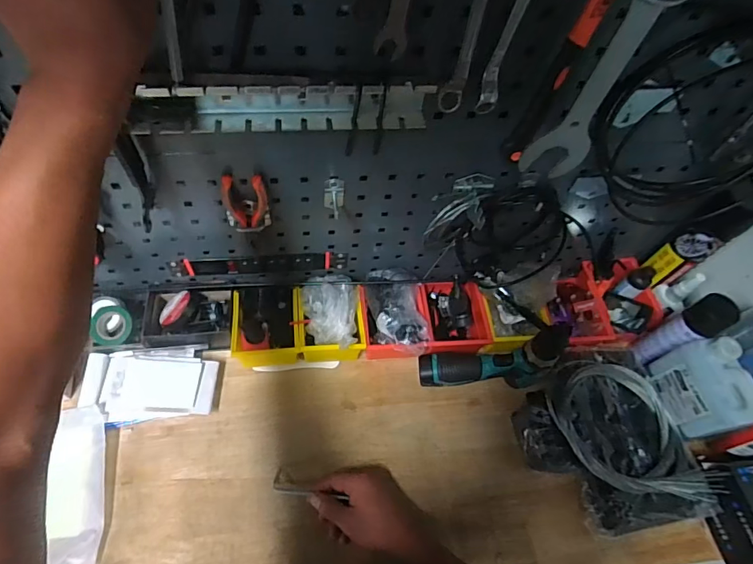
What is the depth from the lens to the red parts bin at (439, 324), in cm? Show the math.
Opposite edges: (418, 307), (487, 307)
Physical size across the view ≈ 12.1 cm
Apparent size = 487 - 418 = 69 px
Focal length ≈ 450 px
Distance from the camera = focal length * physical size / apparent size = 450 * 12.1 / 69 = 78.9 cm
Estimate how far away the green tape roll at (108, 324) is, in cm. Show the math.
Opposite edges: (90, 326), (132, 326)
Physical size across the view ≈ 6.7 cm
Apparent size = 132 - 90 = 42 px
Distance from the camera = focal length * physical size / apparent size = 450 * 6.7 / 42 = 71.8 cm
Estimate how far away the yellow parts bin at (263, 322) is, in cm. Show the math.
Opposite edges: (267, 287), (267, 366)
Physical size across the view ≈ 13.4 cm
Apparent size = 366 - 287 = 79 px
Distance from the camera = focal length * physical size / apparent size = 450 * 13.4 / 79 = 76.3 cm
